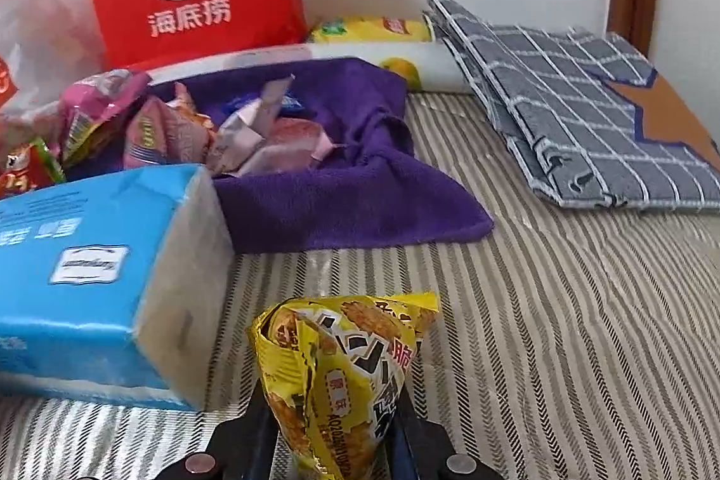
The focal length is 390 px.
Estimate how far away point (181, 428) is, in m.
0.128
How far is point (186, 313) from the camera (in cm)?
12.4
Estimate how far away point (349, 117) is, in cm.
24.4
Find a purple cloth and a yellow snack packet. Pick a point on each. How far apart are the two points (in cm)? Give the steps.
Purple cloth: pixel (370, 195), depth ≈ 16.9 cm
Yellow snack packet: pixel (335, 358), depth ≈ 8.5 cm
Difference in the image plane ≈ 6.0 cm
Depth difference = 16.9 − 8.5 = 8.4 cm
Distance = √(difference in the image plane² + depth difference²) = √(6.0² + 8.4²) = 10.3 cm
